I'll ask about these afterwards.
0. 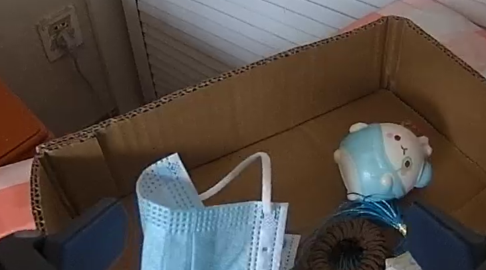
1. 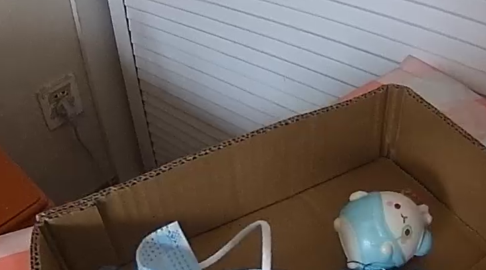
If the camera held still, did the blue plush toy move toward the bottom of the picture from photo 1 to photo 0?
no
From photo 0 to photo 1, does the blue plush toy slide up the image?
no
